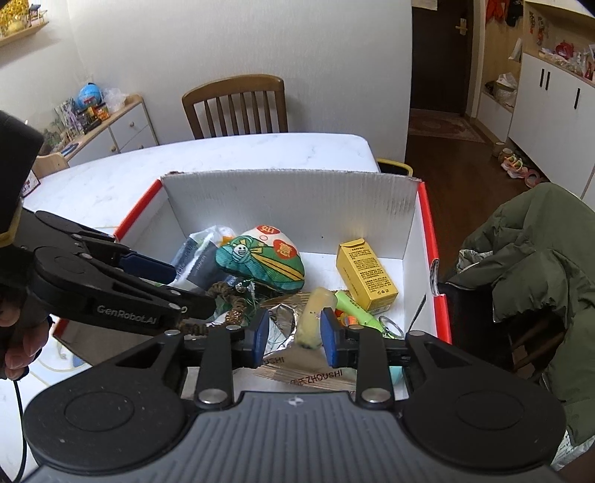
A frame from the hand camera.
Which is nearer to the camera, would you say: the point at (453, 180) or the point at (425, 87)? The nearer one is the point at (453, 180).
Estimate the distance between the camera and the point at (452, 227). 1.35m or so.
What distance is the point at (322, 384) from the camera at? 0.20m or so.
which one closer to camera, the point at (208, 74) or the point at (389, 169)? The point at (208, 74), it seems.
quick q: the point at (314, 340) under 0.09m from the cam? True or false? False
what is distance between the point at (452, 227) and the point at (425, 87) Somewhere around 1.78m.
